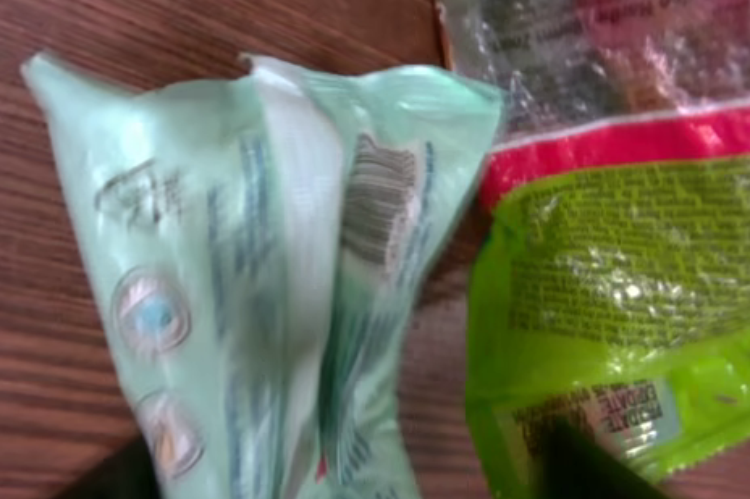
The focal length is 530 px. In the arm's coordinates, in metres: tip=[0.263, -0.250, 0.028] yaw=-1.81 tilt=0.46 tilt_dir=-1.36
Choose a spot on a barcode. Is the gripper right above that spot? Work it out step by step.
Barcode: at (379, 180)
Spot straight below the gripper: (294, 356)
Offset right in the picture ≈ 0.006 m
Offset up in the picture ≈ 0.047 m
Picture right, in the arm's axes = (cos(yaw), sin(yaw)) = (cos(-1.81), sin(-1.81)) = (-0.237, -0.972)
Picture up, in the arm's axes = (-sin(yaw), cos(yaw)) = (0.972, -0.237)
Move = offset right × picture right + offset up × picture up = 0.006 × (-0.237, -0.972) + 0.047 × (0.972, -0.237) = (0.044, -0.017) m
Goal = tip + move = (0.263, -0.250) + (0.044, -0.017) = (0.307, -0.267) m
Distance to move = √(0.044² + (-0.017)²) = 0.047 m
Lined up (within 0.02 m)? 0.047 ≥ 0.02, so no
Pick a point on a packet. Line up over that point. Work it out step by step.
Packet: at (676, 301)
Spot straight below the gripper: (294, 356)
Offset right in the picture ≈ 0.067 m
Offset up in the picture ≈ 0.022 m
Picture right, in the arm's axes = (cos(yaw), sin(yaw)) = (cos(-1.81), sin(-1.81)) = (-0.237, -0.972)
Picture up, in the arm's axes = (-sin(yaw), cos(yaw)) = (0.972, -0.237)
Move = offset right × picture right + offset up × picture up = 0.067 × (-0.237, -0.972) + 0.022 × (0.972, -0.237) = (0.006, -0.070) m
Goal = tip + move = (0.263, -0.250) + (0.006, -0.070) = (0.269, -0.320) m
Distance to move = √(0.006² + (-0.070)²) = 0.070 m
Already lined up (within 0.02 m)? 0.070 ≥ 0.02, so no
